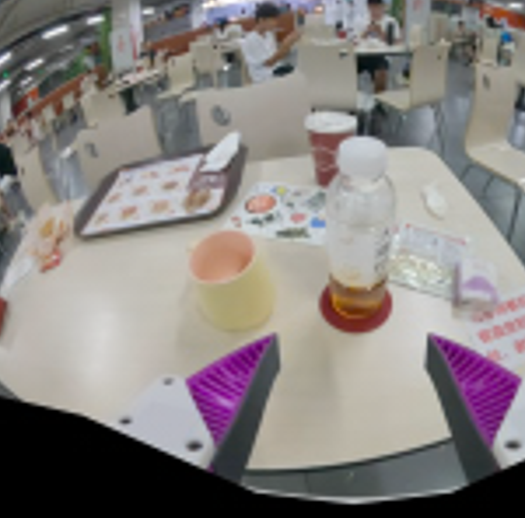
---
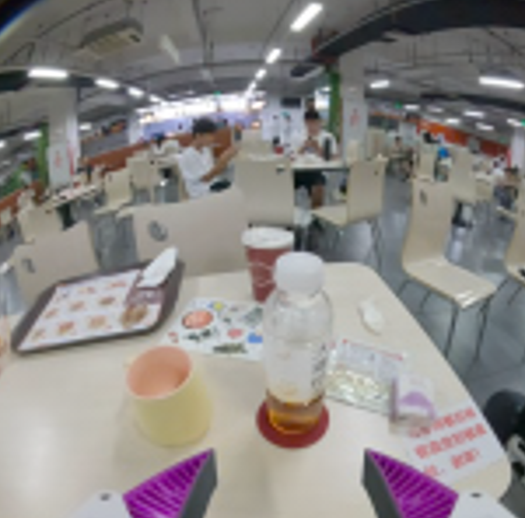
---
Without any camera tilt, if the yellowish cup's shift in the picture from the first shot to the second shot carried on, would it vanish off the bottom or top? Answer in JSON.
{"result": "bottom"}

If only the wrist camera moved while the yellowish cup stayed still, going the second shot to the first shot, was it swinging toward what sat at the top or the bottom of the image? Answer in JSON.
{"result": "the bottom"}

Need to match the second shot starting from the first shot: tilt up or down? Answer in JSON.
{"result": "up"}

